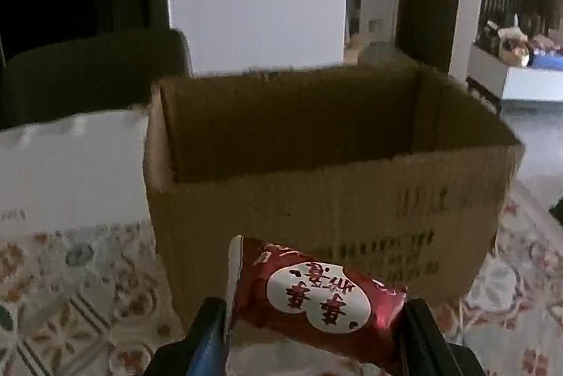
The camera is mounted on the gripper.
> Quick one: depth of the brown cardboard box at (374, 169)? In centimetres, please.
Its depth is about 21.8 cm.
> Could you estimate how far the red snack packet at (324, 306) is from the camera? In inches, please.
About 4.1 in from the camera.
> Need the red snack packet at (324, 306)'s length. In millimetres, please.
around 46 mm
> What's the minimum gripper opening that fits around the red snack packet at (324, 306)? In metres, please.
Somewhere near 0.022 m.
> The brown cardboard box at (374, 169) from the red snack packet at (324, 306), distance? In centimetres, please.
It's about 12.4 cm.
